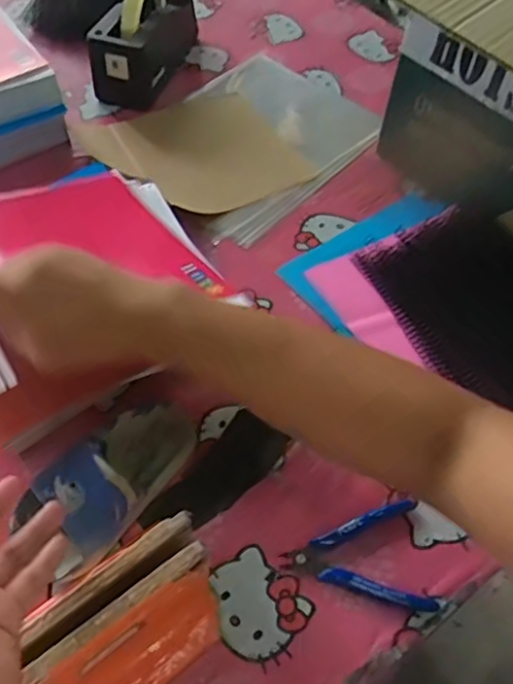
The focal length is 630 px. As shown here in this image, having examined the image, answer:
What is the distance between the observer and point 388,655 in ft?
1.597

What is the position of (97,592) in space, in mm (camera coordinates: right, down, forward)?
(-102, 160, 397)

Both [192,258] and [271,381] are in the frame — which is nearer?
[271,381]

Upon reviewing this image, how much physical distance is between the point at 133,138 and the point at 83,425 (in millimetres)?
397

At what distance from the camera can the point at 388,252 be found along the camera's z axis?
0.715m

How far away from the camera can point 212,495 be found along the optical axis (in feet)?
1.840

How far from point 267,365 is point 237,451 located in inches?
8.22

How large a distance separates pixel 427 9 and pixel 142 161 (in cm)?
40.1

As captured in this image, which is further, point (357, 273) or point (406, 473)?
point (357, 273)

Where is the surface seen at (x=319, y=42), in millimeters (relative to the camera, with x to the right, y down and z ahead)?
(95, -462, 985)

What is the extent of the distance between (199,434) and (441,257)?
36.9 centimetres

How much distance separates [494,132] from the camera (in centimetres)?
67.2

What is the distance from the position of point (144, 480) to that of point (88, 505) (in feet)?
0.212

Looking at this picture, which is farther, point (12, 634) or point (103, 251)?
point (103, 251)

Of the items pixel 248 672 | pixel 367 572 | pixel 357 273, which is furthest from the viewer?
pixel 357 273

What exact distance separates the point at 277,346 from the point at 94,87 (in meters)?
0.631

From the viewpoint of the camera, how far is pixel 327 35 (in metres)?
0.992

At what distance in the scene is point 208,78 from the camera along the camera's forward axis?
89.6cm

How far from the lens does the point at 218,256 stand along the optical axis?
2.314 feet

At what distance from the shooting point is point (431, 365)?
631 millimetres

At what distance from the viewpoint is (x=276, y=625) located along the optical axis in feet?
1.614

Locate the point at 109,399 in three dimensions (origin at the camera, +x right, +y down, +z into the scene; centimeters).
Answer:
(-14.1, 5.5, 59.5)

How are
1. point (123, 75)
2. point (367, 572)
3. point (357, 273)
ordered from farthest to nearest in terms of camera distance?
point (123, 75)
point (357, 273)
point (367, 572)
